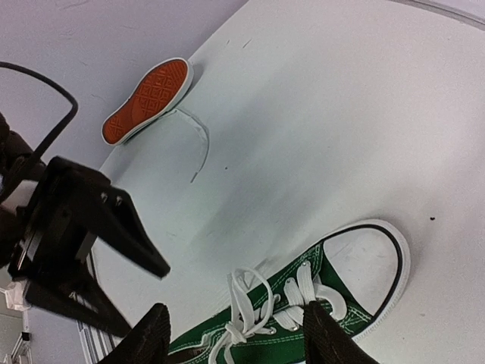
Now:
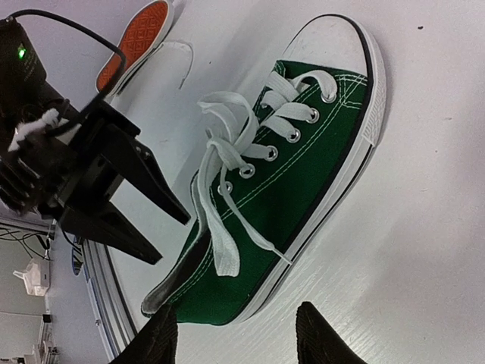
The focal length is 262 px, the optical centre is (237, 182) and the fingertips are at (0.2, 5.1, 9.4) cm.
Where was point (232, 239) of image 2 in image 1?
out of view
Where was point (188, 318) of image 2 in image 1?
out of view
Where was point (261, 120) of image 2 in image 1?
[272, 309]
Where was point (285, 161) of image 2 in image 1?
[278, 337]
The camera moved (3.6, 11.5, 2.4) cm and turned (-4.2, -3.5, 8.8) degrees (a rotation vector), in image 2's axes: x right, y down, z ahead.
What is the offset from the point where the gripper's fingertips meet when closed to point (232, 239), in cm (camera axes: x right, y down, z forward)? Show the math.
Same point in image 1: out of view, so can't triangulate
Estimated depth ≈ 16.2 cm
Right of the camera = (x − centre x) × depth ÷ focal length = (232 − 237) × 16.2 ÷ 262 = -0.3 cm
Down from the camera = (y − centre y) × depth ÷ focal length = (239 − 182) × 16.2 ÷ 262 = 3.5 cm
Offset = (right, down, depth) − fingertips = (-0.3, 3.5, 16.2) − (0.2, 5.1, 9.4) = (-0.5, -1.6, 6.8) cm
Between the fingers? no
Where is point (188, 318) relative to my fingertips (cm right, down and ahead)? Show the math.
Same point in image 1: out of view, so can't triangulate
Estimated depth ≈ 16.1 cm
Right of the camera ≈ -3.3 cm
Down from the camera ≈ 9.3 cm
Offset = (right, down, depth) − fingertips = (-3.3, 9.3, 16.1) − (0.2, 5.1, 9.4) = (-3.5, 4.2, 6.7) cm
Between the fingers? no
